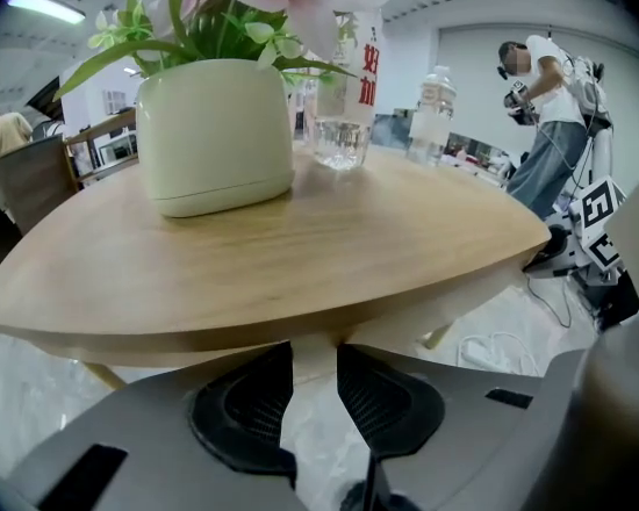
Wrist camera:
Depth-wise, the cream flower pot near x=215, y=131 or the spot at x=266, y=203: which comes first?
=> The cream flower pot near x=215, y=131
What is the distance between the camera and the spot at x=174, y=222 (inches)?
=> Approximately 3.1 inches
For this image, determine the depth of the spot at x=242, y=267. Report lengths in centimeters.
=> Approximately 5.7 centimeters
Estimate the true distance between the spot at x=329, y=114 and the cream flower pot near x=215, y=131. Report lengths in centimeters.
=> Approximately 12.8 centimeters
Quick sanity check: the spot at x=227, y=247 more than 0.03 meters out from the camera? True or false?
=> True
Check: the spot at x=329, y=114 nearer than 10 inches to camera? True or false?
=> True
